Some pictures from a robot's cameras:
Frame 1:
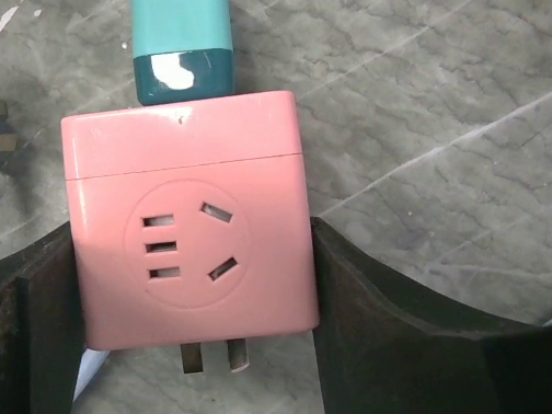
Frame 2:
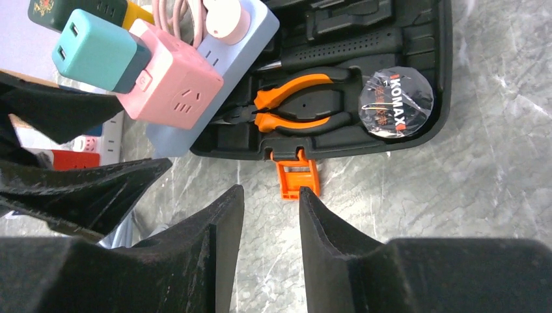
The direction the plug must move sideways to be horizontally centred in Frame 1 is right.
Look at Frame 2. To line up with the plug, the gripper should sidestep left.
